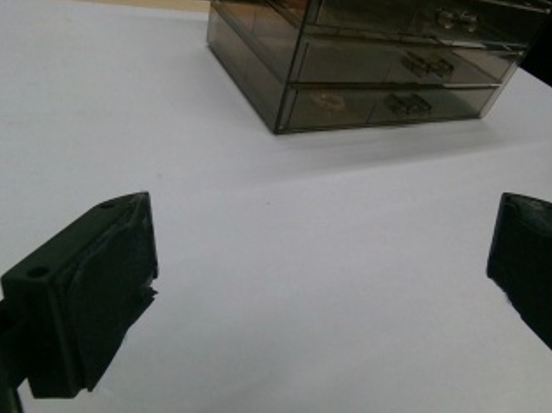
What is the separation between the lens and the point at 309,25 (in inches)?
8.14

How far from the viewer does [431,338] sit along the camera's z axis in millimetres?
168

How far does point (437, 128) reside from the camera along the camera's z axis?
0.32 metres

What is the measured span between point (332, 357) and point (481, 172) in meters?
0.21

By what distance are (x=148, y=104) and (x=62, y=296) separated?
7.94 inches

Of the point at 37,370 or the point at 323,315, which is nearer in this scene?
the point at 37,370

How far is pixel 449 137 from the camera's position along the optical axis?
1.030 ft

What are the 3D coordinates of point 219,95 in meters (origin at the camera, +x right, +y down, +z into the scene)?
(-0.039, -0.079, 0.272)

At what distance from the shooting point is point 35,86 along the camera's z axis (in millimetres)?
229

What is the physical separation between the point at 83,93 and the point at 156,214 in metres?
0.11

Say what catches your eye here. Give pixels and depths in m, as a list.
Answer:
- drawer organizer (372, 58): 0.243 m

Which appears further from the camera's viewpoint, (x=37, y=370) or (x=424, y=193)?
(x=424, y=193)

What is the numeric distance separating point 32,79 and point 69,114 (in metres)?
0.04

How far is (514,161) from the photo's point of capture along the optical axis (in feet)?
1.02

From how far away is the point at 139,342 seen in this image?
13.8cm

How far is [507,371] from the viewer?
0.16 meters

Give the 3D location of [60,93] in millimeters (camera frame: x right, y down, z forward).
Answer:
(-126, -66, 229)

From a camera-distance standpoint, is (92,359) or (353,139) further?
(353,139)
